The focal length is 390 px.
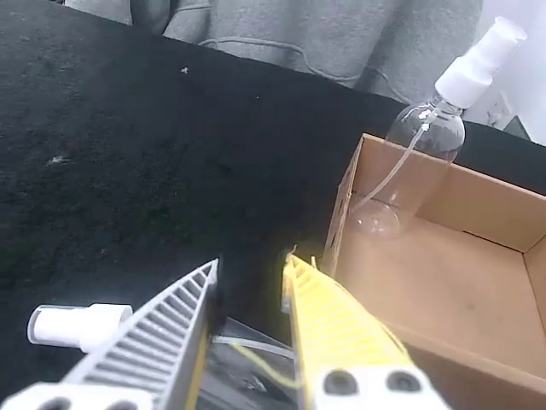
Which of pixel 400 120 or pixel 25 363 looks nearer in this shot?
pixel 25 363

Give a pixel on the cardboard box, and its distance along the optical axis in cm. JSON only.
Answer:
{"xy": [443, 290], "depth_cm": 26.5}

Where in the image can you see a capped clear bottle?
[425,137]

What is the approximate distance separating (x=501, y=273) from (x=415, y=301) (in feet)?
0.269

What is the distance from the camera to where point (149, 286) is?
0.236 m

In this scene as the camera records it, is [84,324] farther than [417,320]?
No

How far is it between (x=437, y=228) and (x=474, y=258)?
34mm

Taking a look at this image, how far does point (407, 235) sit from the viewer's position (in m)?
0.295

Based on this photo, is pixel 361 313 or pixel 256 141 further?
pixel 256 141

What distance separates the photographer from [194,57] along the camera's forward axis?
444 millimetres

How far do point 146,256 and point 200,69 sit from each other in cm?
25.4

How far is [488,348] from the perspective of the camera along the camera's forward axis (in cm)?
23.9

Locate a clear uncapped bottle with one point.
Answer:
[242, 363]

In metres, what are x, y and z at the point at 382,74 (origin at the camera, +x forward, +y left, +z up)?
(0.632, -0.191, 0.204)

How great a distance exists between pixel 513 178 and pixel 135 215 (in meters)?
0.352

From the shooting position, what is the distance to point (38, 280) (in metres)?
0.227

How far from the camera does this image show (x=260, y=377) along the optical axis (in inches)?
8.01

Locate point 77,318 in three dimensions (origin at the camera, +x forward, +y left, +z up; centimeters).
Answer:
(18.8, 9.1, -5.7)

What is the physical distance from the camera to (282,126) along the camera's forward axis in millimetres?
380

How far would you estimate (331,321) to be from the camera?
103mm
